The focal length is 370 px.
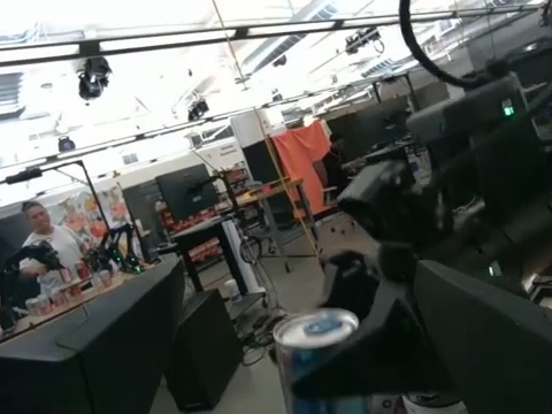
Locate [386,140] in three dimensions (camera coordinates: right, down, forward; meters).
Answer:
(1.271, -0.759, 4.316)

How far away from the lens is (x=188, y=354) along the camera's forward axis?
7.172 feet

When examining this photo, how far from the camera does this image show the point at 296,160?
15.635 ft

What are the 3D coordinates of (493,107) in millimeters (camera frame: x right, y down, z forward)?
(131, -60, 227)

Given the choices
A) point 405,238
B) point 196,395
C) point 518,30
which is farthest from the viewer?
point 518,30

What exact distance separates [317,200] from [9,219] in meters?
3.409

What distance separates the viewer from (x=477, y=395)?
0.081 meters

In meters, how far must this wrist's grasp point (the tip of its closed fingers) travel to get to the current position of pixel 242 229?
3.588

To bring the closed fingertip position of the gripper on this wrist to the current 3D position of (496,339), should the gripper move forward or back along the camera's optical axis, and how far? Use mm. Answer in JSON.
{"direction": "back", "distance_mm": 35}

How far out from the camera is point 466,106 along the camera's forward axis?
0.749 ft

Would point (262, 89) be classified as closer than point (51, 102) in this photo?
No

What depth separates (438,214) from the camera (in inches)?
8.66

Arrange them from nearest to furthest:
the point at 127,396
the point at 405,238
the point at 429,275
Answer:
the point at 127,396 < the point at 429,275 < the point at 405,238

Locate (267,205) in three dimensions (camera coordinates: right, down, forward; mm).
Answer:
(-108, -20, 4523)

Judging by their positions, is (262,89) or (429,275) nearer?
(429,275)

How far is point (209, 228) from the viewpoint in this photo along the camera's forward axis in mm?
3413

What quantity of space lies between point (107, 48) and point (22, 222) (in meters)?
2.157

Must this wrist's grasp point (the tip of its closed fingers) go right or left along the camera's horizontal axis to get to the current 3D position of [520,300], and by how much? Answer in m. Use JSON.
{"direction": "right", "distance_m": 0.044}

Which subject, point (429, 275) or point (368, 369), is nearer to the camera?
point (429, 275)

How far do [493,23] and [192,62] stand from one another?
3726 mm

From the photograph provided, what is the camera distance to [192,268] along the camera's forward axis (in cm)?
343.0

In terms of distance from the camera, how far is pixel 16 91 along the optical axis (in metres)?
3.476

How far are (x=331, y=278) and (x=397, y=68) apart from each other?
551.5cm

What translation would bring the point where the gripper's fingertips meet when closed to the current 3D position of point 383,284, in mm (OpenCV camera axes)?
(50, 22, 91)

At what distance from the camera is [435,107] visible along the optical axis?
24.9cm

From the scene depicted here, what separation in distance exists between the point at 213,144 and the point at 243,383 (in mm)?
3426

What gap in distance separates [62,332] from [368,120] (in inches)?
177.96
